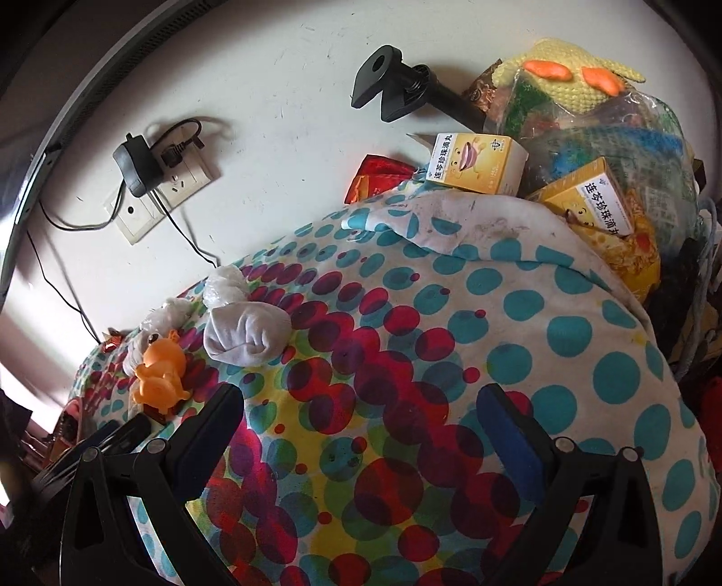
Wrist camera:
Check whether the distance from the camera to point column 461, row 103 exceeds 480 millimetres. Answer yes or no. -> No
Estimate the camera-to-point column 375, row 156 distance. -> 291 millimetres
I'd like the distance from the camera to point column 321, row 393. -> 162 millimetres
